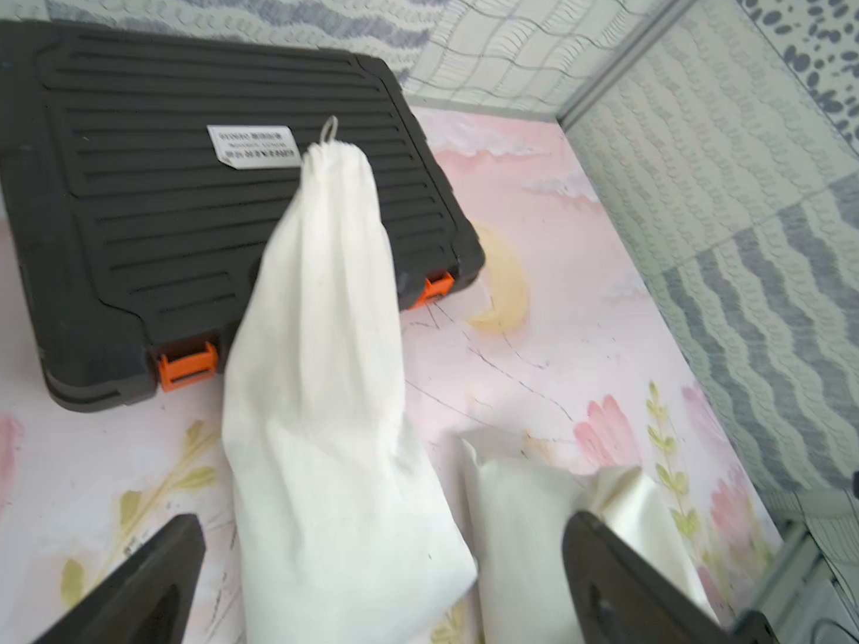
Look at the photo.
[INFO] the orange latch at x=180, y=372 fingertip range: 21.6 centimetres
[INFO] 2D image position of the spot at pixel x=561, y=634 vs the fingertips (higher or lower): Lower
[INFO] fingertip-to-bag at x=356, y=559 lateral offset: Left by 1.5 centimetres
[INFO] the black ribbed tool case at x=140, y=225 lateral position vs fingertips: Left by 16.2 centimetres
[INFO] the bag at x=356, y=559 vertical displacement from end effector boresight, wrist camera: Down by 13.3 centimetres
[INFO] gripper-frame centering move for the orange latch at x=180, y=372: Left by 13.5 centimetres; down by 6.5 centimetres
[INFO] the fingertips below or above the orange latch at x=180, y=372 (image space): Below
